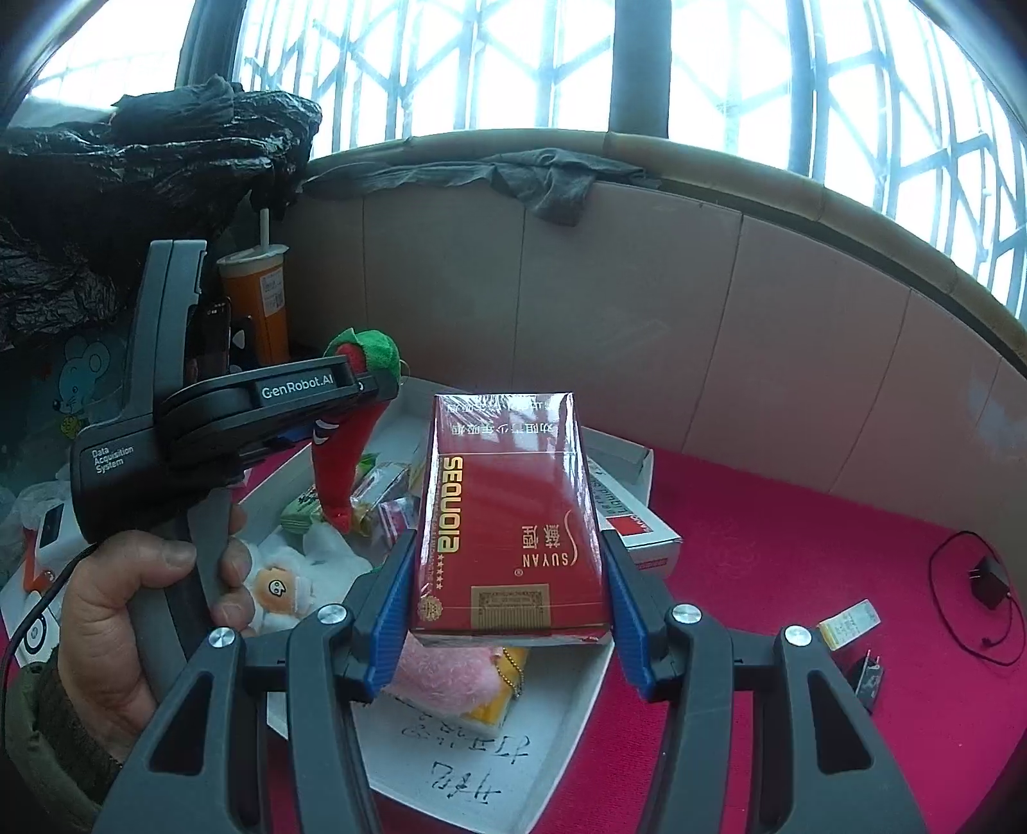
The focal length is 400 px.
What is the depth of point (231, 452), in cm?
11.2
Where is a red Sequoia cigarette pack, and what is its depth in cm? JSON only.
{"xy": [511, 562], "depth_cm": 10.2}
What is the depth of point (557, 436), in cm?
12.7
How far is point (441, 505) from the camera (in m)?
0.113
